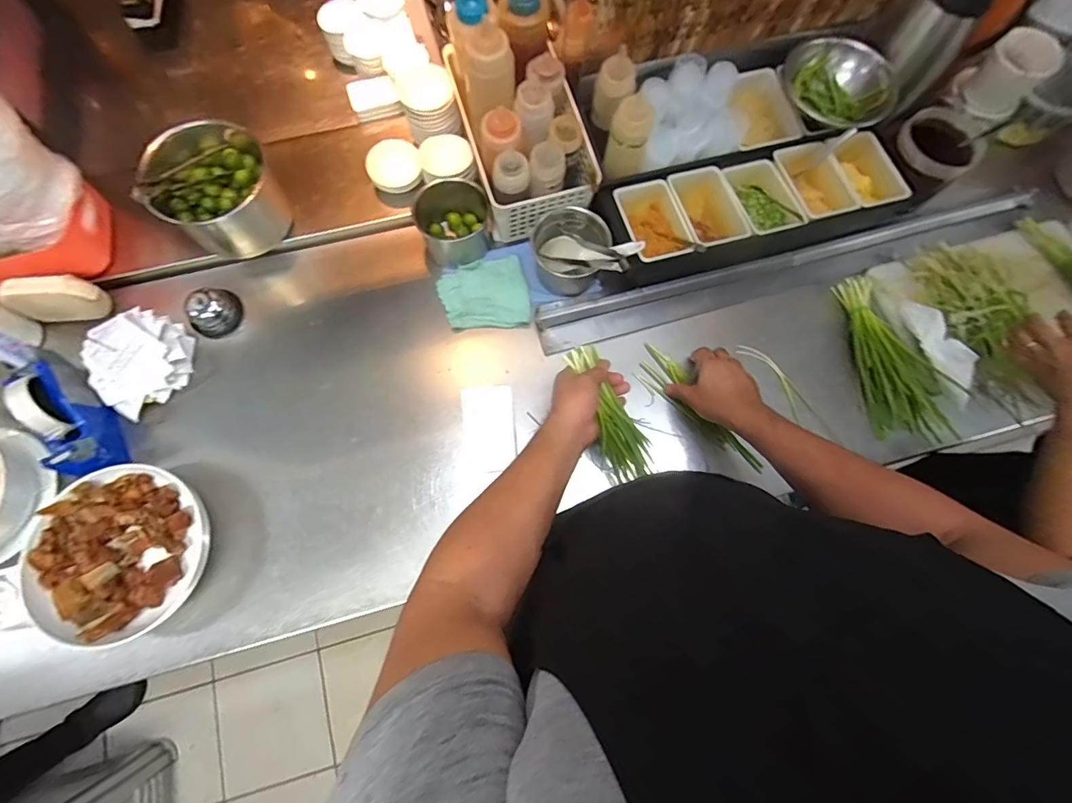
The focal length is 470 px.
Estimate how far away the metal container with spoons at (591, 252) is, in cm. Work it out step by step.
Opposite edges: (531, 246), (644, 246)
True size ≈ 17.4 cm
Size in the image = 644 - 531 = 113 px
Distance from the camera = focal length × true size / size in the image = 470 × 17.4 / 113 = 72.4 cm
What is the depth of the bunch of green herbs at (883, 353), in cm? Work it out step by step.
Opposite edges: (868, 277), (911, 434)
True size ≈ 24.7 cm
Size in the image = √((911 - 868)² + (434 - 277)²) = 163 px
Distance from the camera = focal length × true size / size in the image = 470 × 24.7 / 163 = 71.2 cm
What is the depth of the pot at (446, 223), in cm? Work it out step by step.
Opposite edges: (451, 178), (451, 267)
True size ≈ 14.2 cm
Size in the image = 267 - 178 = 89 px
Distance from the camera = focal length × true size / size in the image = 470 × 14.2 / 89 = 75.0 cm
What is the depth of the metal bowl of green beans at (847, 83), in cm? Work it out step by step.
Opposite edges: (783, 83), (896, 83)
True size ≈ 17.6 cm
Size in the image = 896 - 783 = 113 px
Distance from the camera = focal length × true size / size in the image = 470 × 17.6 / 113 = 73.2 cm
